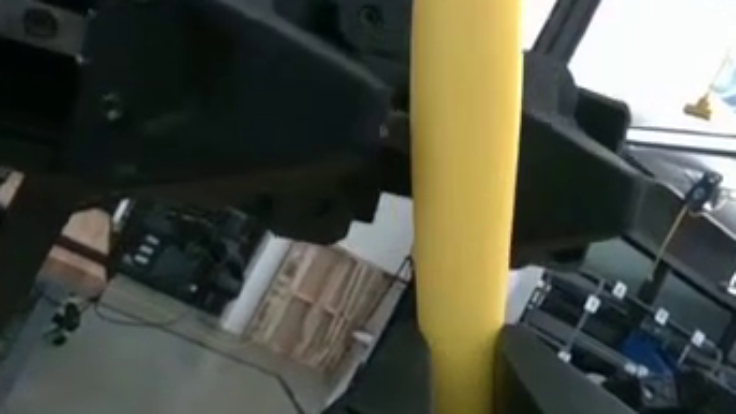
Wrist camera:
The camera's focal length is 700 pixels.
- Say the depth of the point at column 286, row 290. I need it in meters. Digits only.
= 5.252
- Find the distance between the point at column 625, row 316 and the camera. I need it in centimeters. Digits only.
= 529.7
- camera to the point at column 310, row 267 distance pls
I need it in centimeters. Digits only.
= 526.1
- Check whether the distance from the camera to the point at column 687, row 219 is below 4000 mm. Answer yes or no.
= no
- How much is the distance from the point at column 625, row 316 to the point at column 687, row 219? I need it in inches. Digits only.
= 36.3
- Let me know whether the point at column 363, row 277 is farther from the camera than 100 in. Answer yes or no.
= yes
